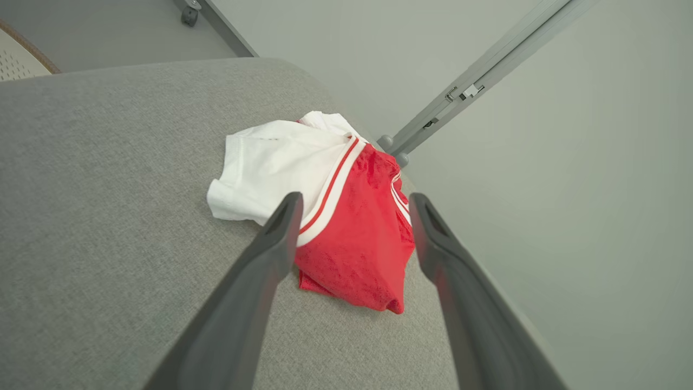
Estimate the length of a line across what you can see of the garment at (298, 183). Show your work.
Actual size ≈ 17.7 cm
Edge pixels: (236, 133), (404, 269)
Size in the image = √((404 - 236)² + (269 - 133)²) = 216 px
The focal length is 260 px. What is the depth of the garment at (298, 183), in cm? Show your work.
Depth = focal length · actual size / size in the image = 260 · 17.7 / 216 = 21.3 cm
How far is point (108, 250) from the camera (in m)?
0.15
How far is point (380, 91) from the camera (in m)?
0.66
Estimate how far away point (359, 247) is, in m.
0.19
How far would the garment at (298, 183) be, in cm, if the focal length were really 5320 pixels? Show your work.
Depth = focal length · actual size / size in the image = 5320 · 17.7 / 216 = 435.9 cm
